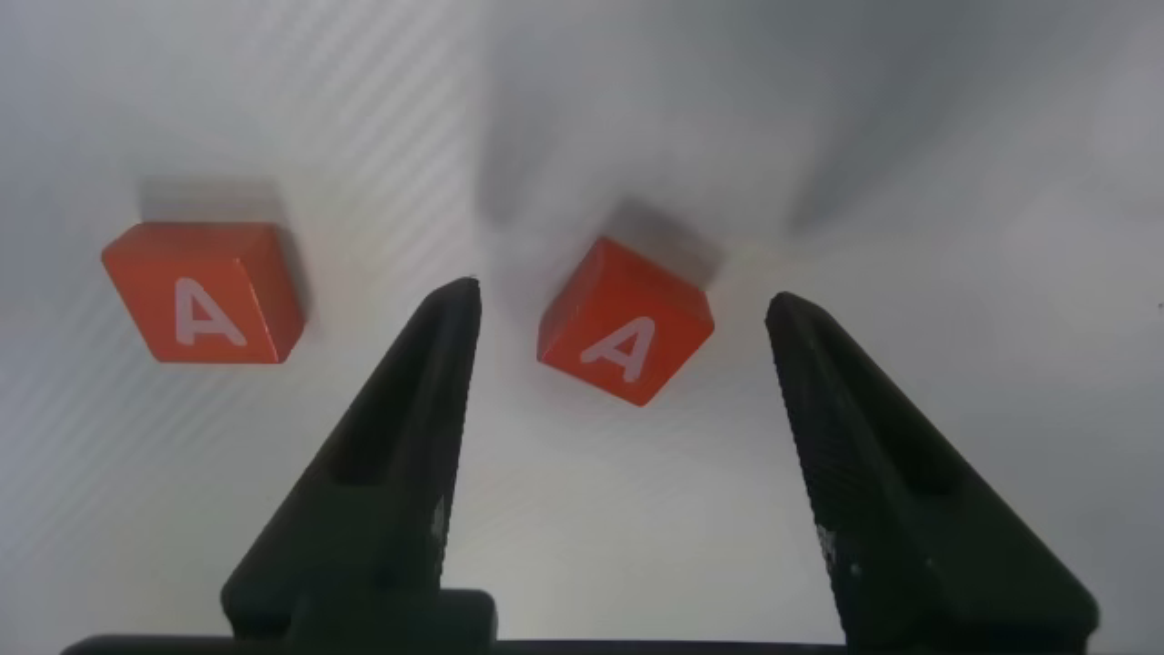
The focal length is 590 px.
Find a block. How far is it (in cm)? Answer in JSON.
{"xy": [200, 279], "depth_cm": 12.0}
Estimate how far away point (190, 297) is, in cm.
12.3
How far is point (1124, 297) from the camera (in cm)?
14.2
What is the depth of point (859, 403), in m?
0.096
